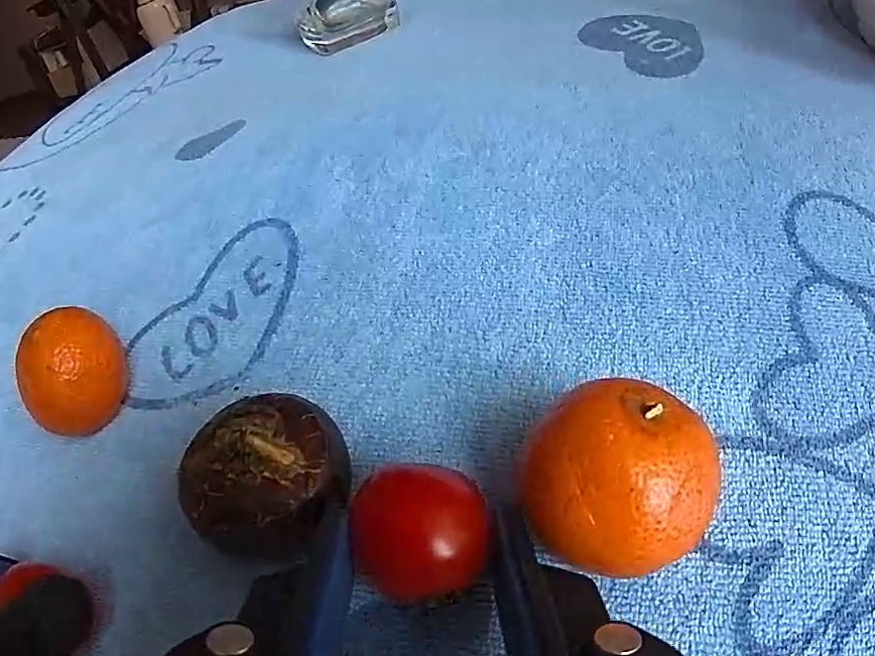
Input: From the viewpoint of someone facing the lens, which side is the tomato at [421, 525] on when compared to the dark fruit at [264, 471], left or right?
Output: Left.
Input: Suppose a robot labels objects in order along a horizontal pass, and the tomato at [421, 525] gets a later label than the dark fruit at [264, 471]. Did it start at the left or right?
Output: Left.
